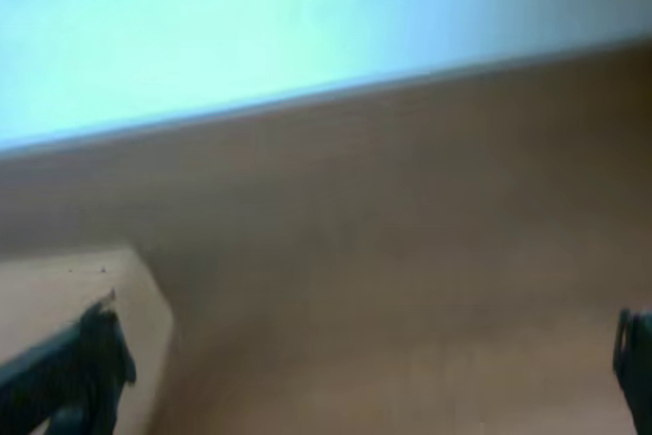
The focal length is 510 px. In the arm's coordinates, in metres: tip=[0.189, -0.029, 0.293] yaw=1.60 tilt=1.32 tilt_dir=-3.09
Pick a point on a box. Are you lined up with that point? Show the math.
Box: at (7, 326)
Spot straight below the gripper: below the image
Offset right in the image ≈ -0.276 m
Offset up in the image ≈ 0.140 m
Image right, in the arm's axes = (cos(yaw), sin(yaw)) = (cos(1.60), sin(1.60)) = (-0.029, 1.000)
Image up, in the arm's axes = (-sin(yaw), cos(yaw)) = (-1.000, -0.029)
Move = offset right × image right + offset up × image up = -0.276 × (-0.029, 1.000) + 0.140 × (-1.000, -0.029) = (-0.132, -0.280) m
Goal = tip + move = (0.189, -0.029) + (-0.132, -0.280) = (0.057, -0.309) m
Distance to move = √((-0.132)² + (-0.280)²) = 0.310 m
Lined up (within 0.02 m)? 0.310 ≥ 0.02, so no
